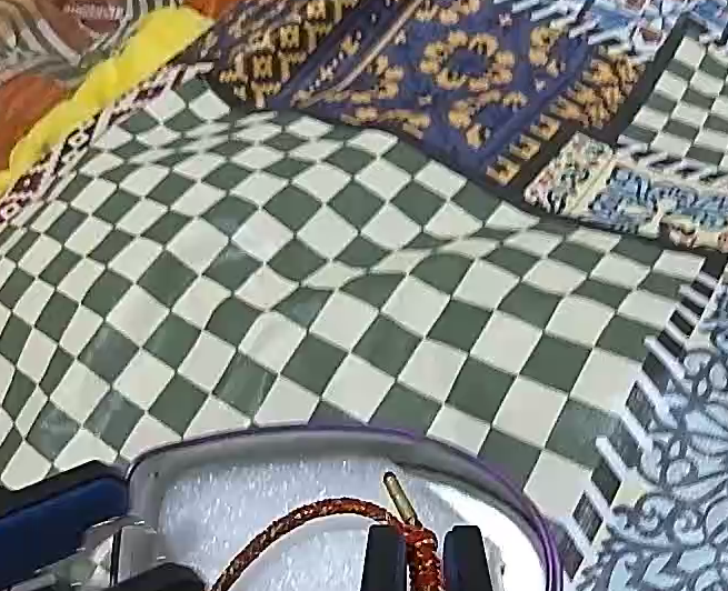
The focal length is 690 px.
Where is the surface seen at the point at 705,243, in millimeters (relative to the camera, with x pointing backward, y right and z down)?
(-202, 109, -19)

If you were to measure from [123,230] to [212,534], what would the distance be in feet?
0.389

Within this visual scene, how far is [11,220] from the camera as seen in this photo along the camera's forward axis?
266 mm

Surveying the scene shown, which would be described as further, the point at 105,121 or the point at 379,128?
the point at 105,121

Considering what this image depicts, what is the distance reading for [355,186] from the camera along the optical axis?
231 millimetres

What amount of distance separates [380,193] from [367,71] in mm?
96

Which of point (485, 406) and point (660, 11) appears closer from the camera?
point (485, 406)

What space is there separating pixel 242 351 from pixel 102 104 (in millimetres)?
254

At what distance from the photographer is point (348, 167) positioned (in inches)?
9.29

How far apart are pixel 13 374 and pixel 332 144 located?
0.138m

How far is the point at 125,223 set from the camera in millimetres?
229

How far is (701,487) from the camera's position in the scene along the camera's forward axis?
0.145 m

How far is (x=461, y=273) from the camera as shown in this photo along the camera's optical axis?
7.84 inches

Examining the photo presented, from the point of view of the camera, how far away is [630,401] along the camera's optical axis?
159 millimetres

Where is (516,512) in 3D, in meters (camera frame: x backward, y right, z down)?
(-0.139, 0.032, 0.046)

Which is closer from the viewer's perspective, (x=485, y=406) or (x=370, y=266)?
(x=485, y=406)

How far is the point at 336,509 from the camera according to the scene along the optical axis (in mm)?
143
